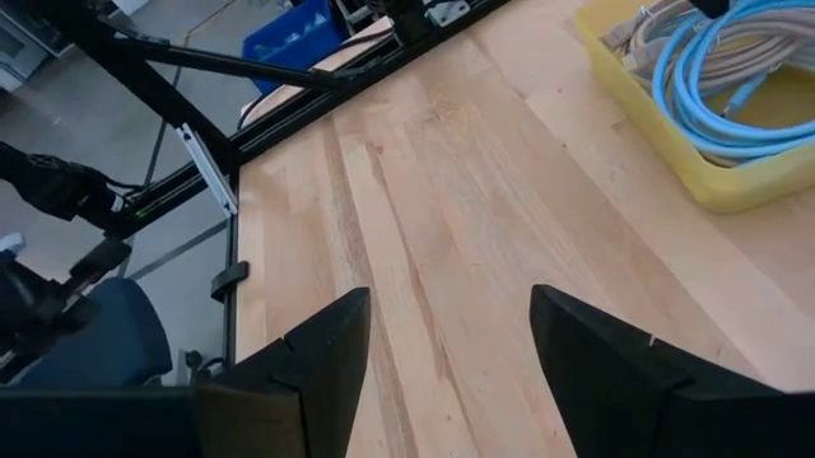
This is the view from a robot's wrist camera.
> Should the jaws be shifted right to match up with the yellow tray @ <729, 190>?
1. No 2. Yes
2
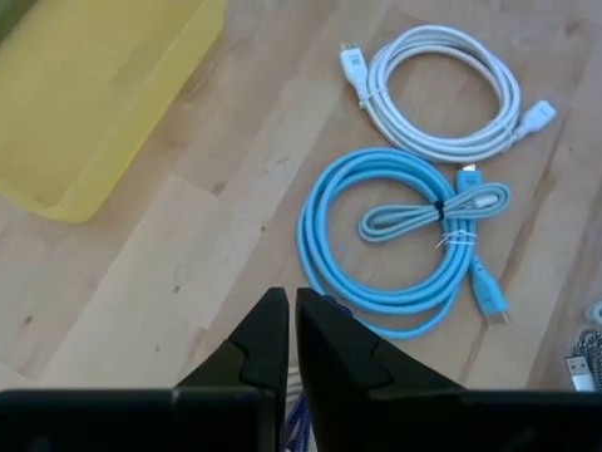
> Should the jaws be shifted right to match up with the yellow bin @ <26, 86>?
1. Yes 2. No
2
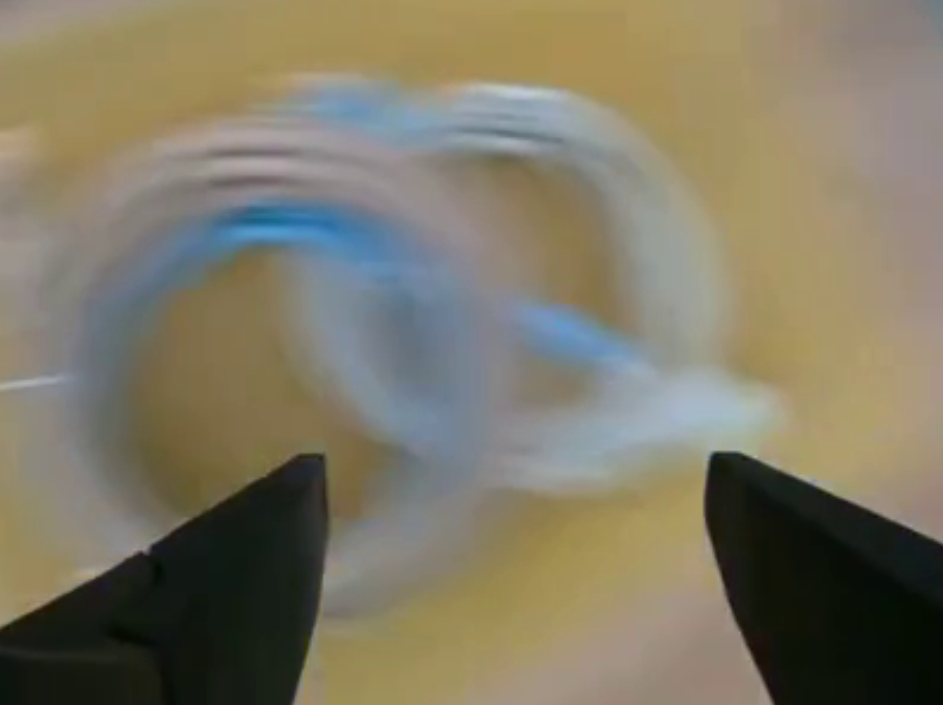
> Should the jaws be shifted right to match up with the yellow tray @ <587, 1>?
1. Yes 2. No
1
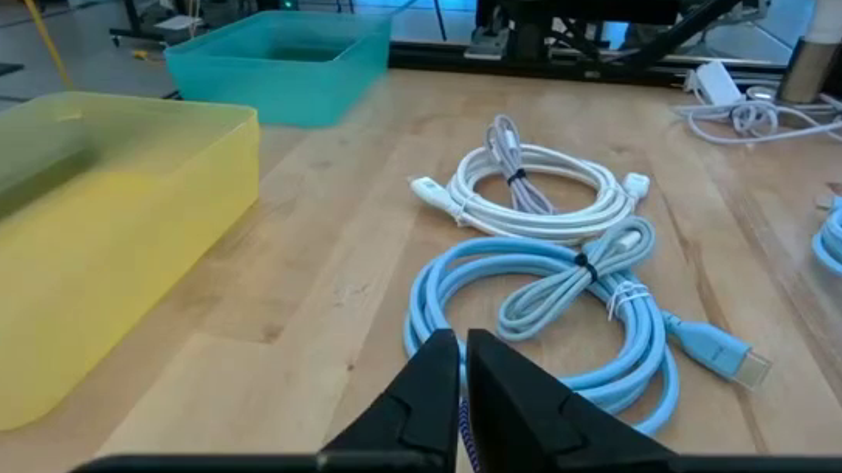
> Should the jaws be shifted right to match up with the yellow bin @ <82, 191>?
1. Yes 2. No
2
